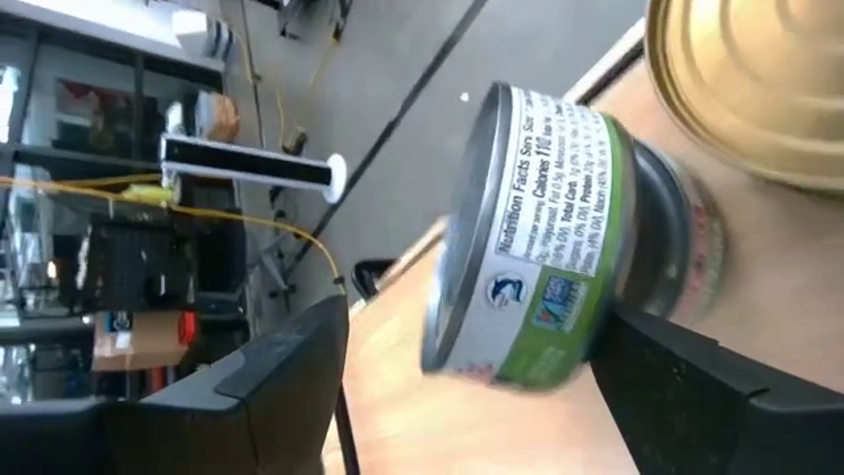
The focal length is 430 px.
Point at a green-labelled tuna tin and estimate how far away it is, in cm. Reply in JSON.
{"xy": [541, 232], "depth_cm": 8.9}
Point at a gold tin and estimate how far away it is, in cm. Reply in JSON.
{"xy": [745, 54], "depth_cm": 9.4}
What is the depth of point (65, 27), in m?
3.239
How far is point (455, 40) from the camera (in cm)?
177.8
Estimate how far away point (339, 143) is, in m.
2.540
